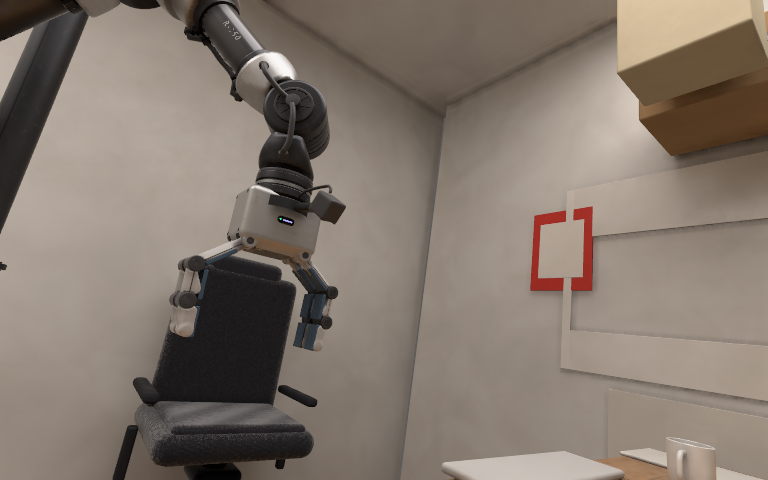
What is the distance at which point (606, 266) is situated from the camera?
5.593ft

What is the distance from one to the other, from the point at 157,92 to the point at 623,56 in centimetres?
190.4

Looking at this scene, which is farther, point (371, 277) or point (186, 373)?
point (371, 277)

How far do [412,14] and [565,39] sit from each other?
860 millimetres

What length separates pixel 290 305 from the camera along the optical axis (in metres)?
1.86

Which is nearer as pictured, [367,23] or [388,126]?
[367,23]

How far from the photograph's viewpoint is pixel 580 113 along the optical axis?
6.588 feet

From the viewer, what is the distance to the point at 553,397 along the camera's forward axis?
1.73 meters

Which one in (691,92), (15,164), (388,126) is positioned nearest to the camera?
(15,164)

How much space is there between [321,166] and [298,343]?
1987mm

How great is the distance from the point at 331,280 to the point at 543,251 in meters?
1.18

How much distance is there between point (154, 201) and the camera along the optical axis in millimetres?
1767

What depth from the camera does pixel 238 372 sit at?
1682mm

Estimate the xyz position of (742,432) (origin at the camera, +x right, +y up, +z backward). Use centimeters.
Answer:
(114.4, -61.4, -123.6)

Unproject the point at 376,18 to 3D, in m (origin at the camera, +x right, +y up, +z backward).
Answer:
(-0.043, 1.262, -2.207)

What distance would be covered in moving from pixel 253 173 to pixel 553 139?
1.62m

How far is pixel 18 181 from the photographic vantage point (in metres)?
0.55

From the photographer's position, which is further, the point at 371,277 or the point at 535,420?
the point at 371,277

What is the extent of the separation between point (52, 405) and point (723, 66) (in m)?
2.51

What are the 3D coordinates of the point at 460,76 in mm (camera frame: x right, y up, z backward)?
(507, 1085, -2570)

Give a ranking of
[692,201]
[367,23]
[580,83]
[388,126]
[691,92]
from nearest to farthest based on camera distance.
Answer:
[691,92] < [692,201] < [580,83] < [367,23] < [388,126]

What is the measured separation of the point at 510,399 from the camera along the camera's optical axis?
1.89 meters

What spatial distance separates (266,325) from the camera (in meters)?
1.78
